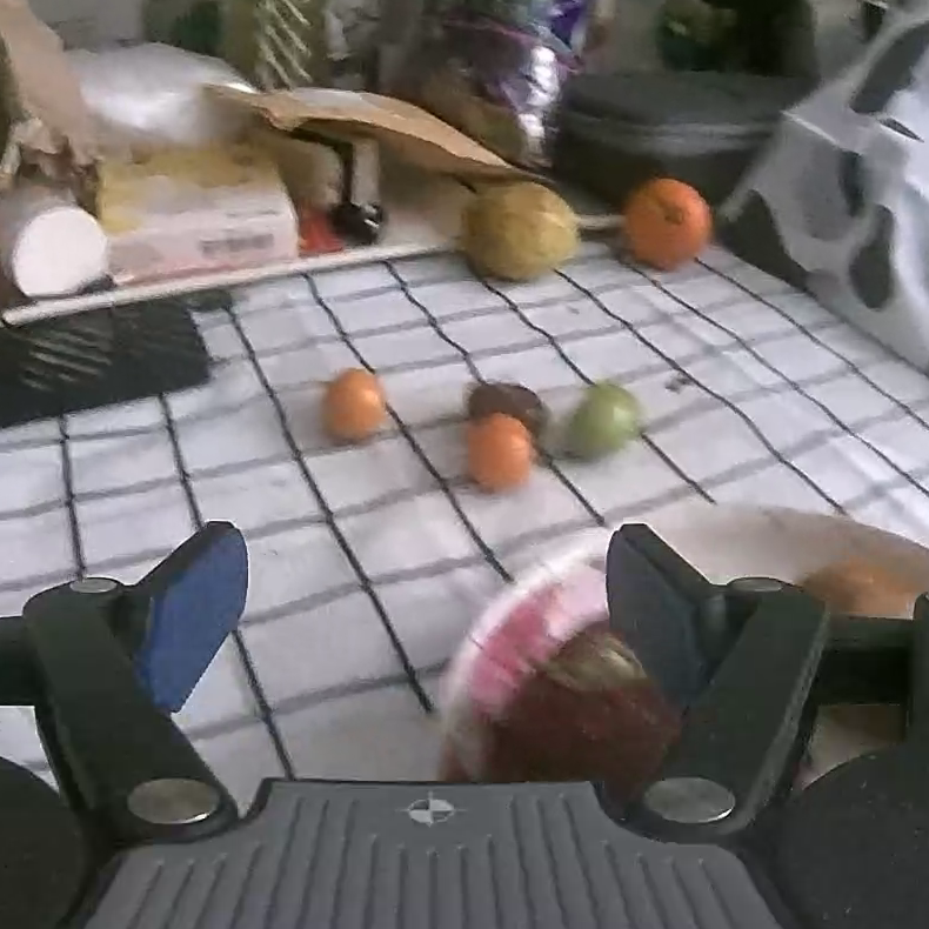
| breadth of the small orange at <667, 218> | 5.2 centimeters |
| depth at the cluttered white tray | 54.9 centimeters |
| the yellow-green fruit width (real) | 6.3 centimeters |
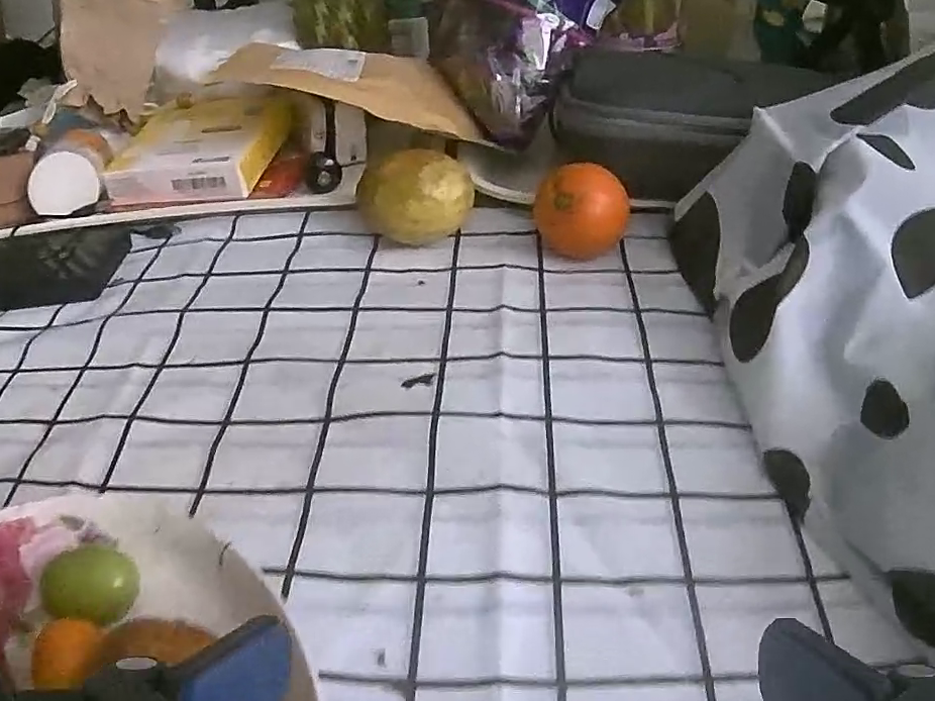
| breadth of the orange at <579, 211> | 5.0 centimeters |
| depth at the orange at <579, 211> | 37.2 centimeters |
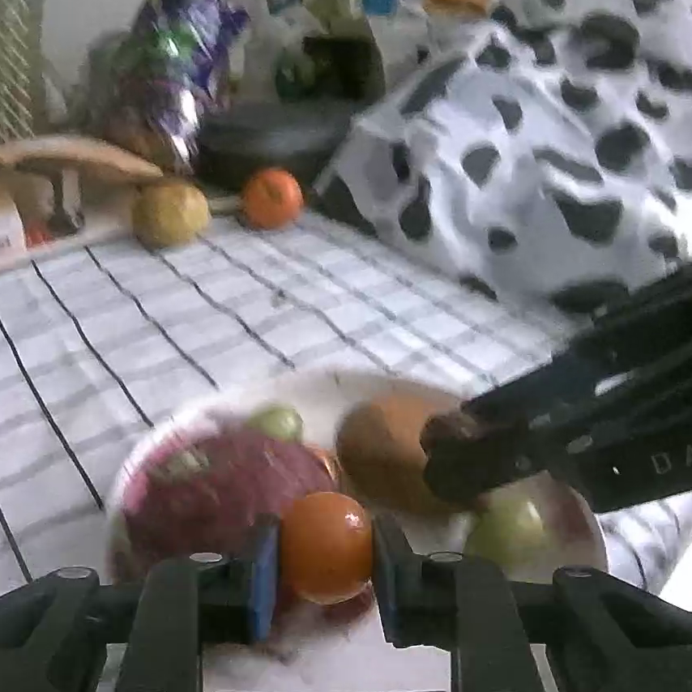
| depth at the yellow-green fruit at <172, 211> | 44.8 centimeters |
